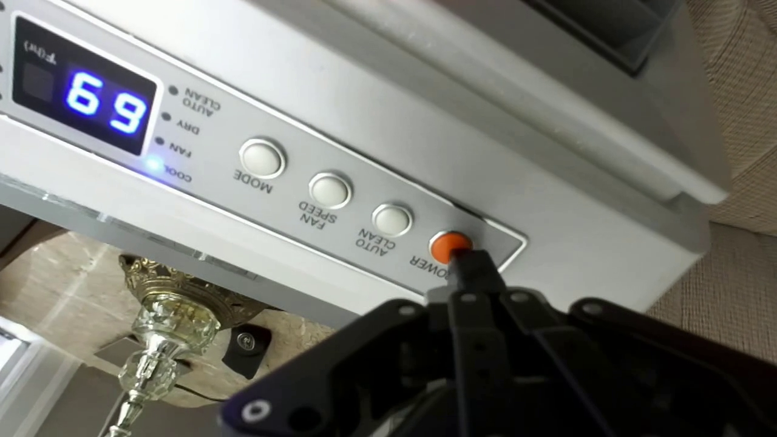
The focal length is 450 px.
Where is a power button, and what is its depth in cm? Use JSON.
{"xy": [449, 244], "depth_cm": 17.0}
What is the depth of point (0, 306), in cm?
83.9
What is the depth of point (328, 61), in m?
0.132
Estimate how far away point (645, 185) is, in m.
0.173
